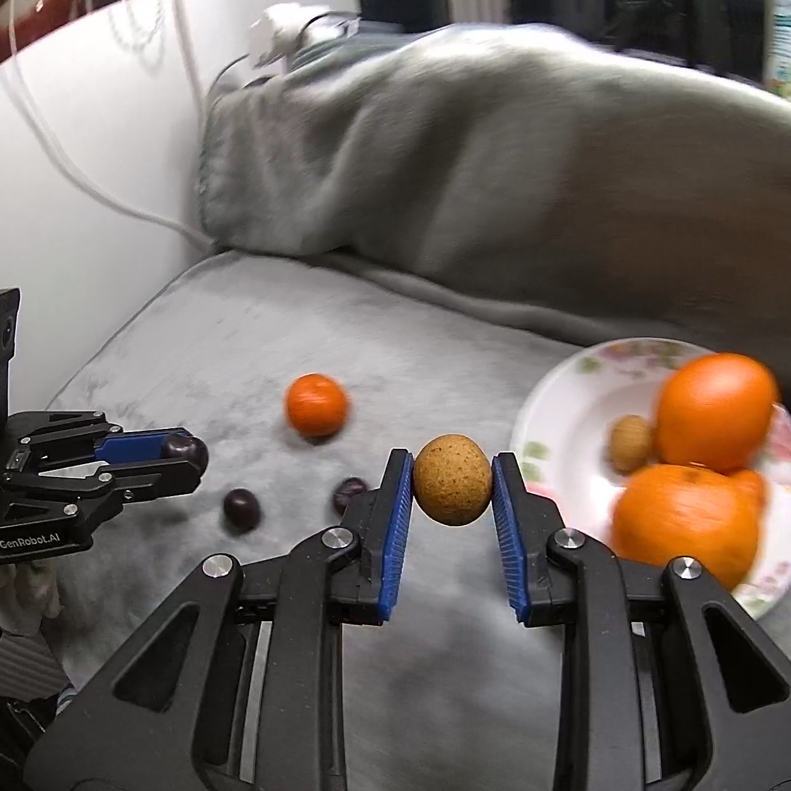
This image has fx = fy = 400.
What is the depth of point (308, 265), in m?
0.38
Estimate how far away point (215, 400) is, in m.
0.27
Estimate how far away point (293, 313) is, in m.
0.33
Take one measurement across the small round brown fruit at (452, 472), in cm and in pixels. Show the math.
Real size: about 2.8 cm
Endpoints: (452, 434), (452, 525)
Size in the image = 525 - 434 = 91 px
